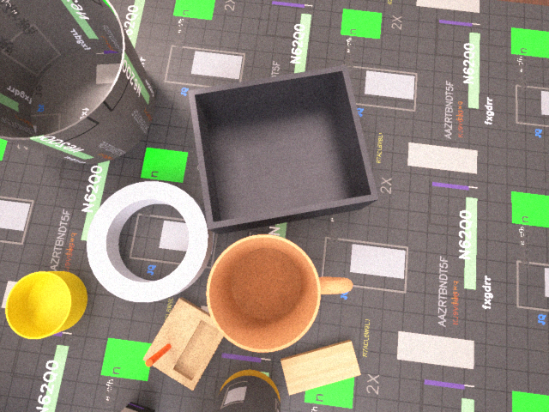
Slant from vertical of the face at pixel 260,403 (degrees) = 0 degrees
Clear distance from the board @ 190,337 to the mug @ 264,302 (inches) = 0.7 in
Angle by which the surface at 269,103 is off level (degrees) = 89 degrees
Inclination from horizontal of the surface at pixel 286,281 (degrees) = 0 degrees
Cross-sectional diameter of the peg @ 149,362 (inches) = 0.2 in
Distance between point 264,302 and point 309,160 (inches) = 5.7 in
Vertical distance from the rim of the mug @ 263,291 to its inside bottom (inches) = 3.2 in
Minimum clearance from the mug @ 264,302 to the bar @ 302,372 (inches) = 1.4 in
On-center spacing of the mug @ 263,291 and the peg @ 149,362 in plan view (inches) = 4.1 in
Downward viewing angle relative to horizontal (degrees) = 80 degrees
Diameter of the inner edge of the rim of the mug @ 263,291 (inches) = 3.0 in
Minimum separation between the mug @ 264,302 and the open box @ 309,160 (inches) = 0.6 in
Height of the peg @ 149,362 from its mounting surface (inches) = 1.8 in
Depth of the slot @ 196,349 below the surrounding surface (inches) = 0.2 in
